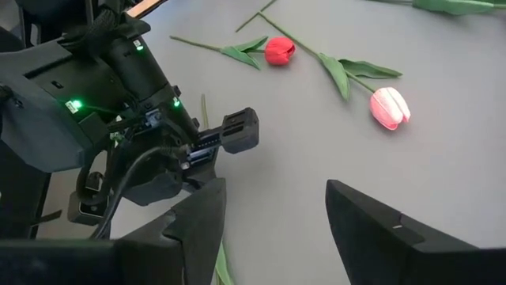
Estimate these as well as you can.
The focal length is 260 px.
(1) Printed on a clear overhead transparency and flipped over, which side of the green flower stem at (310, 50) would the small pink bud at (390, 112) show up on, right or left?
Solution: left
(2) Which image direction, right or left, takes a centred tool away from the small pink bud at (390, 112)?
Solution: left
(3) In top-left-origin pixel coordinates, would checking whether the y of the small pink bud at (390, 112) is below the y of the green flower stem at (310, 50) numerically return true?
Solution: no
